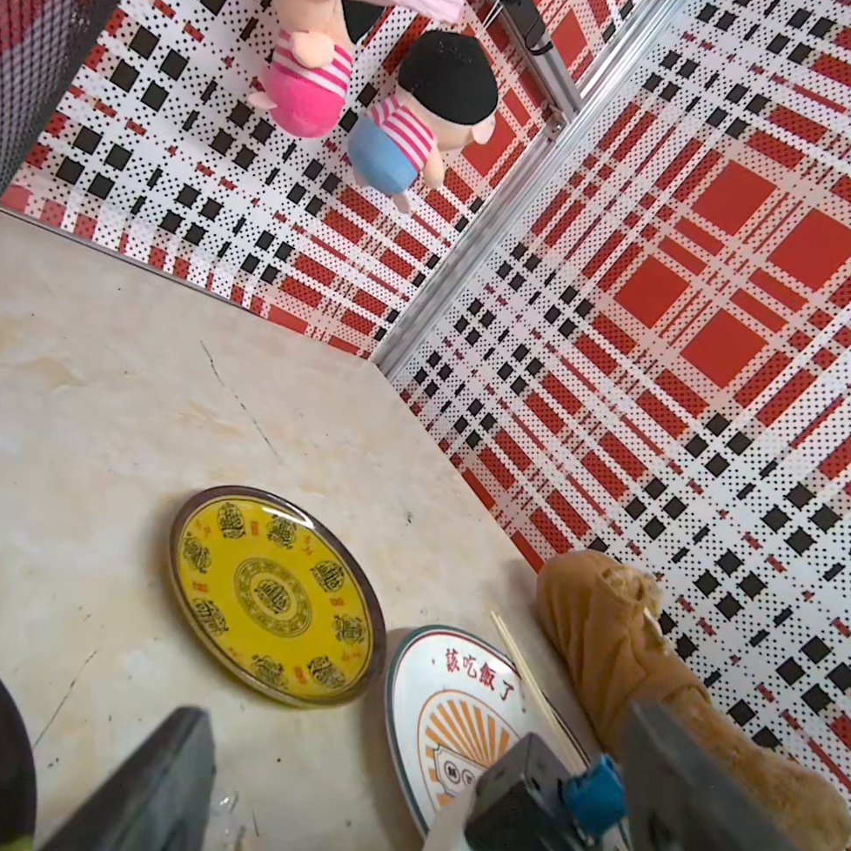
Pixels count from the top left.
Q1. Question for the scene: gripper goes 4.3 in ahead in its facing direction — is the white sunburst plate at column 460, row 714 still beyond it? (yes/no)
A1. yes

Q2. what's the forward distance to the yellow plate at column 275, row 594 from the fingertips along the approach axis
Answer in inches. Just the number.
A2. 8.3

Q3. Left of the end effector or right of it, where's the white sunburst plate at column 460, row 714?
A3. right

